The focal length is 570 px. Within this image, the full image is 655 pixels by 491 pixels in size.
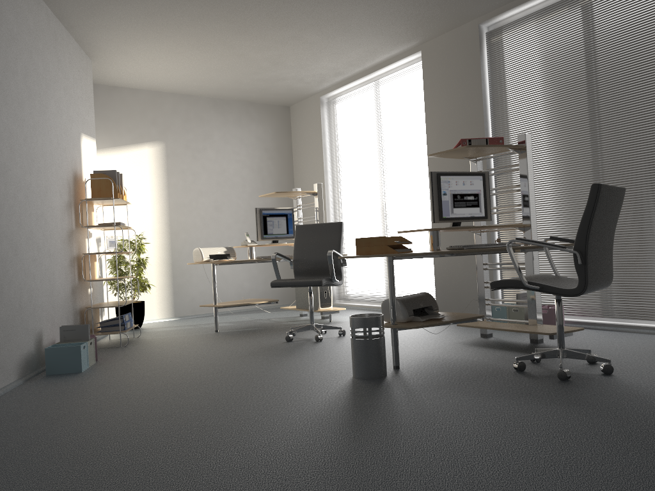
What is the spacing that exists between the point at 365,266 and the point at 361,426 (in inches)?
193

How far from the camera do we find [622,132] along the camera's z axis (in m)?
4.55

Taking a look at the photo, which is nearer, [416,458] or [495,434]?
[416,458]

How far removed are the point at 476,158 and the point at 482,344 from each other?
4.88 ft

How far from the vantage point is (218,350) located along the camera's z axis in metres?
4.74

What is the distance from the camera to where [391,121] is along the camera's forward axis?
6.79 metres

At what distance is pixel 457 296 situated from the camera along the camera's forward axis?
596cm

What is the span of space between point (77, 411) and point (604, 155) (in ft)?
14.1

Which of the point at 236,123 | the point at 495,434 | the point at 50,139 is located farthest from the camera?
the point at 236,123

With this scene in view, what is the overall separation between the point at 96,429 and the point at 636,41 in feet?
15.1

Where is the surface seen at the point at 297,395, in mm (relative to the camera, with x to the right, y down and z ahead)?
(-161, 812, 3072)

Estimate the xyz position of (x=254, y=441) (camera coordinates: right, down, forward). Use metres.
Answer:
(-0.30, 0.81, 2.35)

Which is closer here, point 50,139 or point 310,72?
point 50,139

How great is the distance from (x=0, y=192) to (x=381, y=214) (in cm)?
446

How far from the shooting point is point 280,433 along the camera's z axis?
243 cm

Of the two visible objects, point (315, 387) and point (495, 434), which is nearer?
point (495, 434)

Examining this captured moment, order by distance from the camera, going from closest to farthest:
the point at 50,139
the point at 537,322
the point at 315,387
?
the point at 315,387
the point at 537,322
the point at 50,139

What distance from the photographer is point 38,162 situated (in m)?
4.40

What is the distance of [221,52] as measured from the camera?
6.13 metres

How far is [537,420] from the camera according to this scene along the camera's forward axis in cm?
242

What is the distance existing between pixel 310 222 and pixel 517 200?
3501mm

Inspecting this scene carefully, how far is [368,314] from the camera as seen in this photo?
3.55 metres

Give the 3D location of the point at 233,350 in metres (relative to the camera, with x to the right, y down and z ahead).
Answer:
(-0.78, 0.87, 4.70)
